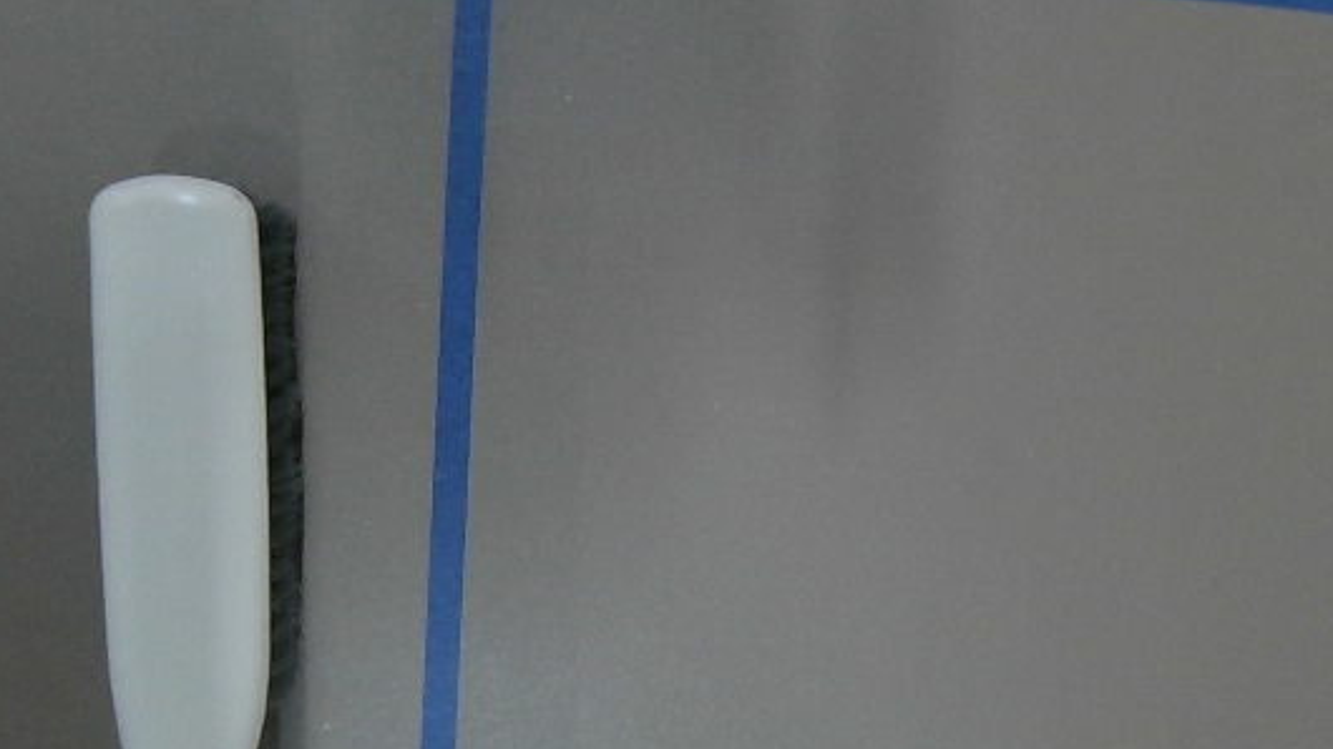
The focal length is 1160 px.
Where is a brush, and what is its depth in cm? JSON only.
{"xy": [179, 579], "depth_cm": 28.9}
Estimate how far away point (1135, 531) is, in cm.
35.1
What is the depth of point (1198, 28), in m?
0.34
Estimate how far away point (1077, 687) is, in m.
0.35
